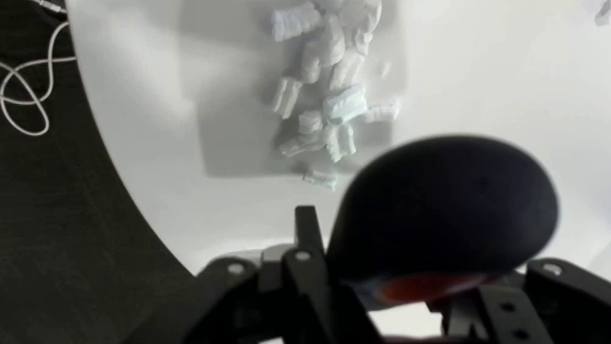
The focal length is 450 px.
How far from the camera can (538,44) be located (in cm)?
31.3

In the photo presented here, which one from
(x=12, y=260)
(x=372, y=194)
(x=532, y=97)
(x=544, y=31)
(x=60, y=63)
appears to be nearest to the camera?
(x=372, y=194)

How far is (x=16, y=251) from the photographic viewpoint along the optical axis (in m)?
1.50

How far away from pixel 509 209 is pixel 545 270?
0.147ft

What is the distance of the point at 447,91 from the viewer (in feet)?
1.08

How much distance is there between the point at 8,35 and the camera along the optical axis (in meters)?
1.03

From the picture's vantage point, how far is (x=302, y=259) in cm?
12.5

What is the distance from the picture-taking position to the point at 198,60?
0.976 ft

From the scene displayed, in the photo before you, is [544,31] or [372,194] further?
[544,31]

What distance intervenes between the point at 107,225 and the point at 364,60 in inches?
53.93

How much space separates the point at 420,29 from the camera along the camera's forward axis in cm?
29.8

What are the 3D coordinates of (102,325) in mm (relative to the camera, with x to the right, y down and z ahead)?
(-851, 640, 1825)

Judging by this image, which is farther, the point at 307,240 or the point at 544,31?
the point at 544,31

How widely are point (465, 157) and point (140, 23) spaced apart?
0.821 feet

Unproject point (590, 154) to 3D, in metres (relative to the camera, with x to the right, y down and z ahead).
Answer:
(0.232, -0.014, 0.386)

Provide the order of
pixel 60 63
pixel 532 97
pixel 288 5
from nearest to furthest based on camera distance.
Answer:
pixel 288 5 → pixel 532 97 → pixel 60 63

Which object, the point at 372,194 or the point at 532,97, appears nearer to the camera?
the point at 372,194

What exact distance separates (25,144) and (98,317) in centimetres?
87.5

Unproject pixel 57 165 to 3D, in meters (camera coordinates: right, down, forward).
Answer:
(-0.729, -0.020, 1.286)

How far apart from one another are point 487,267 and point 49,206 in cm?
155.3

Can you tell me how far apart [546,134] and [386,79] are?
0.14 m

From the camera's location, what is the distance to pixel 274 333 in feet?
0.40

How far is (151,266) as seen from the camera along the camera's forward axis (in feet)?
5.29
